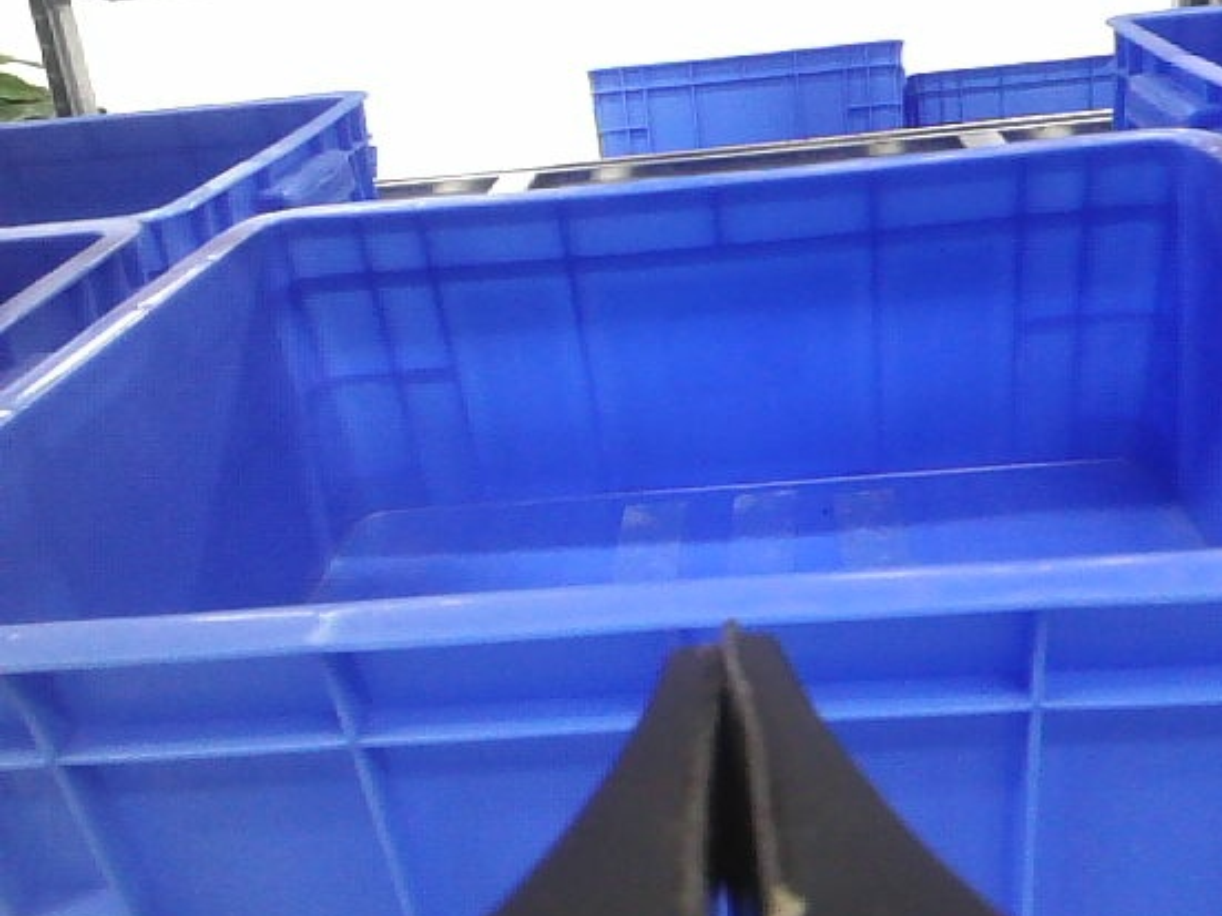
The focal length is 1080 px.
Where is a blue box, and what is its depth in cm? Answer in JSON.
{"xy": [1061, 85], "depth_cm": 167.6}
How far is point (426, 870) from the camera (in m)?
0.24
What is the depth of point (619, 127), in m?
1.43
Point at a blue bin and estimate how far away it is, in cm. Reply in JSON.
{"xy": [821, 89], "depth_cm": 141.8}
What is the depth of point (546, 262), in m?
0.49
